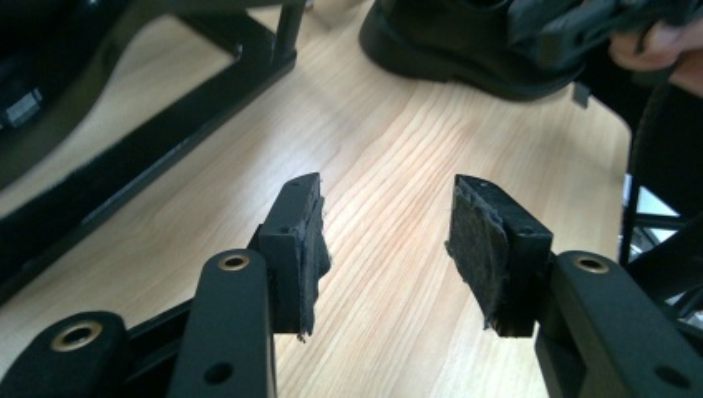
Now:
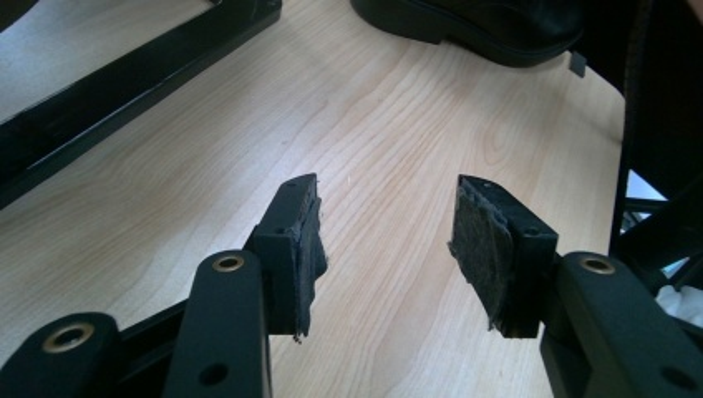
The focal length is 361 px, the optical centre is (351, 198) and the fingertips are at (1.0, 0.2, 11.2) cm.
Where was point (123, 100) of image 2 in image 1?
[155, 156]
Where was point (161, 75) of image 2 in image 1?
[188, 130]
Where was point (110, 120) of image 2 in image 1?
[144, 176]
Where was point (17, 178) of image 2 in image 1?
[67, 233]
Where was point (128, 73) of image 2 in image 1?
[159, 132]
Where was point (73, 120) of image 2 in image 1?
[114, 178]
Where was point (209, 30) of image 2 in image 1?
[230, 84]
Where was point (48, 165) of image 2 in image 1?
[92, 220]
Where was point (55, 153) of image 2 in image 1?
[99, 209]
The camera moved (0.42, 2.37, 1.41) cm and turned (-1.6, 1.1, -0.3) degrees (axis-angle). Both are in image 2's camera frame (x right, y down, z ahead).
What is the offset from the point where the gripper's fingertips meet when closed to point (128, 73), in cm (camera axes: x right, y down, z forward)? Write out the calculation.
Same point in image 1: (159, 132)
Lens distortion: small
Without the rotation = (159, 132) rotated by (1.6, -1.1, 0.3) degrees = (149, 120)
Disparity in y = 120 − 73 = 47 px
Pixels from centre = 120 − 198 = -78 px
Depth = (focal length × move down − pixels from centre × move ahead) ÷ disparity = (361 × 2.37 − (-78) × 1.41) ÷ 47 = (855.57 − (-109.98)) ÷ 47 = 965.55 ÷ 47 = 20.5 cm
Right of the camera ≈ -12.8 cm
Down from the camera ≈ -7.2 cm
From the fingertips = (right, down, depth) − fingertips = (-12.8, -7.2, 20.5) − (1.0, 0.2, 11.2) = (-13.8, -7.4, 9.3) cm
Between the fingers? no
